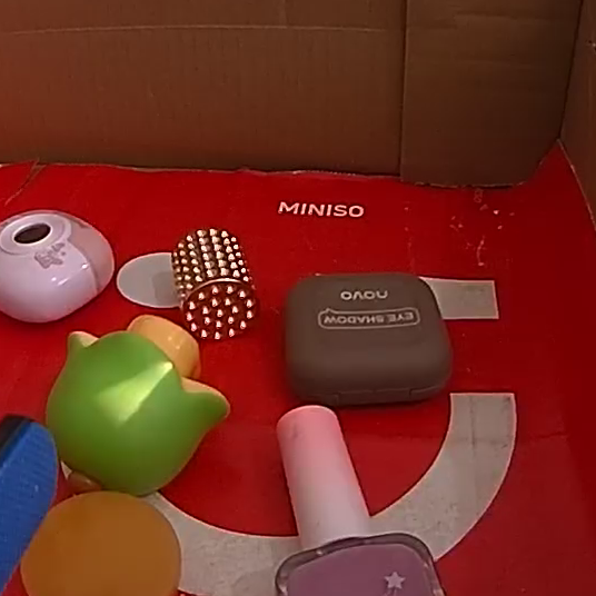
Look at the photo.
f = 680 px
If every pixel's x is replaced by image width minus x, does the brown compact located at (366, 338) then sit to the right or left of the green toy located at (125, 418)?
left
Which way would a fan aimed from the orange disc located at (100, 564) at the gold studded cylinder located at (218, 304) push the air, left or right as seen by the camera?
right
If the photo were rotated 180 degrees, would the brown compact located at (366, 338) be to the right or left of the gold studded cylinder located at (218, 304)?
left
Which side, right or left, should the arm veer to deliberately nudge the green toy located at (125, 418)?
left
